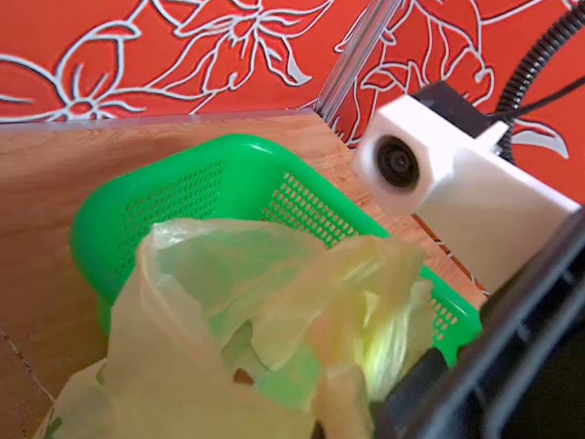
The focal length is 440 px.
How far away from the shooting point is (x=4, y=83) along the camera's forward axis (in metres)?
0.481

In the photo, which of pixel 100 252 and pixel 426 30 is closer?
pixel 100 252

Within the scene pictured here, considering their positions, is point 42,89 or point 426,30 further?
point 426,30

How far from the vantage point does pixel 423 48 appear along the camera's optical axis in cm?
73.5

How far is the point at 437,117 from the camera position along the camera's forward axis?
0.152 meters

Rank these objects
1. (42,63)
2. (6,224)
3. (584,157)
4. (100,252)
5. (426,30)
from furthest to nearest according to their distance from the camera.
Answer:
(426,30) → (584,157) → (42,63) → (6,224) → (100,252)

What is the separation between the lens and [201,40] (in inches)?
23.26

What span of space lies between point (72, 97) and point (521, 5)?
0.625m

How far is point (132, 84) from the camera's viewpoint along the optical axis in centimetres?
57.2

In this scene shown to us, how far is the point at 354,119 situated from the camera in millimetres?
864

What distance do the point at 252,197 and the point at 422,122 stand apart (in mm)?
386

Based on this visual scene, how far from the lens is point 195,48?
59.0 centimetres

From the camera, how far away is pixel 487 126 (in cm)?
15.7

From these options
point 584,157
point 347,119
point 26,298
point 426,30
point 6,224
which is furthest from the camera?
point 347,119

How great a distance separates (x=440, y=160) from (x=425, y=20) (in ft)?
2.215

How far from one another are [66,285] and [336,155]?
46.8 cm

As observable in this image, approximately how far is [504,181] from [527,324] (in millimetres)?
72

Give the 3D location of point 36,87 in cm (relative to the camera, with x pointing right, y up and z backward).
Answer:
(-26.3, 13.2, -50.3)

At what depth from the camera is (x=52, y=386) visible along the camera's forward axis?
1.173 feet

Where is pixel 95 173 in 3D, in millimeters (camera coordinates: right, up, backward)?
(-201, 49, -502)

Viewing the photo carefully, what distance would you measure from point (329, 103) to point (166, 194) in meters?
0.518

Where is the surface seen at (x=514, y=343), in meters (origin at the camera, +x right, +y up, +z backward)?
(0.043, -0.022, -0.082)

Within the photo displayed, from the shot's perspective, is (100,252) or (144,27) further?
(144,27)
